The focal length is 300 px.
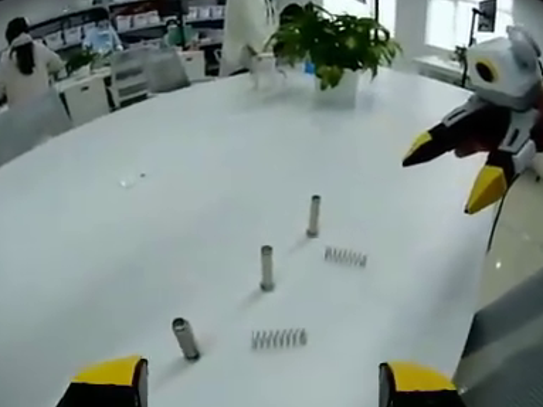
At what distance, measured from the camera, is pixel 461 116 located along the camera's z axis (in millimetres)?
275

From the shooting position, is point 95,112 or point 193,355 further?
point 95,112

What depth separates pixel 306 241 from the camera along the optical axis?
15.24 inches

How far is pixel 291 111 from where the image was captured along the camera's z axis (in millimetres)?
855

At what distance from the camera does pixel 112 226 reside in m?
0.420

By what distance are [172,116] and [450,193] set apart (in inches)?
30.37

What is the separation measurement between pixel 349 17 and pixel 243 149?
1.760ft

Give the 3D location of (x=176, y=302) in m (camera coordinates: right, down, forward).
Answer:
(-0.105, 0.108, 0.306)

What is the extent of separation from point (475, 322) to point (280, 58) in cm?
102.7

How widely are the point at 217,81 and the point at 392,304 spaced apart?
4.108ft

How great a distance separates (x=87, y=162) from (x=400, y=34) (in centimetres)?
573.5

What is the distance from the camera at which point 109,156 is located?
0.645 metres

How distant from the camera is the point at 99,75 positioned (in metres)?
2.426

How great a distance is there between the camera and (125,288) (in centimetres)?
32.1

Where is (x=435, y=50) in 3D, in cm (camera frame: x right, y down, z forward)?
(289.3, -277.7, 425.5)

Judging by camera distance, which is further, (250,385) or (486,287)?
(486,287)

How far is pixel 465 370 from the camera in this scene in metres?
0.235

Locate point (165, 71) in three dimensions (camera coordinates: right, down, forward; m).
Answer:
(-0.956, -1.215, 2.432)

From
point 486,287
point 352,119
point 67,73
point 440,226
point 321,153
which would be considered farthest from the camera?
point 67,73

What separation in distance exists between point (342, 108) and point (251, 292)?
2.424 ft

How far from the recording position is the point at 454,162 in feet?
1.958

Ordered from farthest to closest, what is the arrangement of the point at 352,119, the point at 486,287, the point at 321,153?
the point at 486,287, the point at 352,119, the point at 321,153

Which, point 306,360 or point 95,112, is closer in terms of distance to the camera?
point 306,360
